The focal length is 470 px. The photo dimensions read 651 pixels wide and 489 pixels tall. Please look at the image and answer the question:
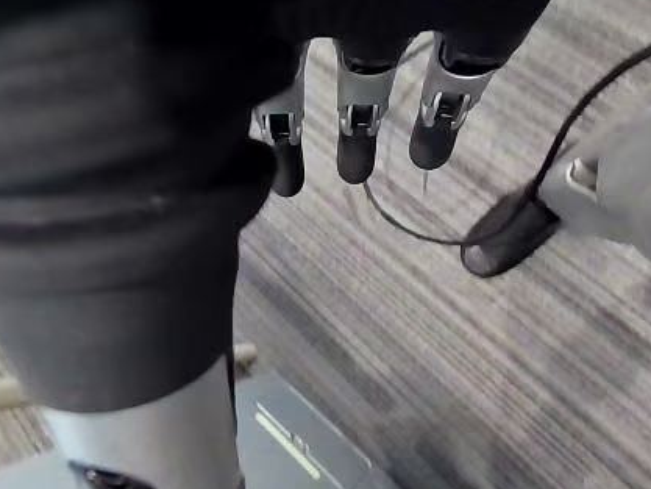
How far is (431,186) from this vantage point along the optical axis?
618mm

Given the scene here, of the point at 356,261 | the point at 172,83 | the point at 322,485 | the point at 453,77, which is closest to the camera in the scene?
the point at 172,83

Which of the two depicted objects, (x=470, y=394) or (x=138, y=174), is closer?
(x=138, y=174)

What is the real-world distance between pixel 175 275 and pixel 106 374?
0.016 meters

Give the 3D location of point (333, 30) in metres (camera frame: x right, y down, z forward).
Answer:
(0.001, -0.035, 0.077)

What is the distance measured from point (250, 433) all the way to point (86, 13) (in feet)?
1.798

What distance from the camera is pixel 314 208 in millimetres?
669

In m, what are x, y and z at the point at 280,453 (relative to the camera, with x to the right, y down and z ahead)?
(-0.051, 0.232, 0.541)

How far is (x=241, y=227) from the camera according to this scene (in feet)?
0.228

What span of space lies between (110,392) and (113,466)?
12 mm

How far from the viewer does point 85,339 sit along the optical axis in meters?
0.061

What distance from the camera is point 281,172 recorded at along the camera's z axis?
173mm

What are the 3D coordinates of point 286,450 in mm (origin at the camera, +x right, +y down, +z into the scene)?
(-45, 233, 550)

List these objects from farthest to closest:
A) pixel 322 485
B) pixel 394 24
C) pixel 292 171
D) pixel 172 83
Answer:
pixel 322 485 → pixel 292 171 → pixel 394 24 → pixel 172 83

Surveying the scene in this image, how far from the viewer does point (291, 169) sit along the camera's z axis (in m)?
0.174

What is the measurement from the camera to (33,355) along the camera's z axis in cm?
6.1

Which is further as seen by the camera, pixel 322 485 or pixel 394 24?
pixel 322 485

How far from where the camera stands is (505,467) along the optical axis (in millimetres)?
576

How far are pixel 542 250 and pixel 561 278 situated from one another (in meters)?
0.038

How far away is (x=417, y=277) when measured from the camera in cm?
61.8

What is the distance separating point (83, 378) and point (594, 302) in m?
0.594

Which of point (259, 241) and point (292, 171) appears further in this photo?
point (259, 241)

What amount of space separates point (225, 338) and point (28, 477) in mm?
348
